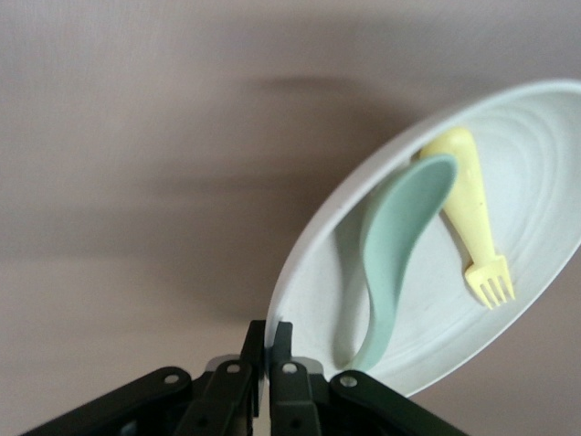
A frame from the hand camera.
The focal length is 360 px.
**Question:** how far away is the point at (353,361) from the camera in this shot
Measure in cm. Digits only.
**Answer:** 21.0

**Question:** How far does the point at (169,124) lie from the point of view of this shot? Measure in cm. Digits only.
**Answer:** 21.3

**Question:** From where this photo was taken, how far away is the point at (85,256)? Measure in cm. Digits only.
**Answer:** 24.8

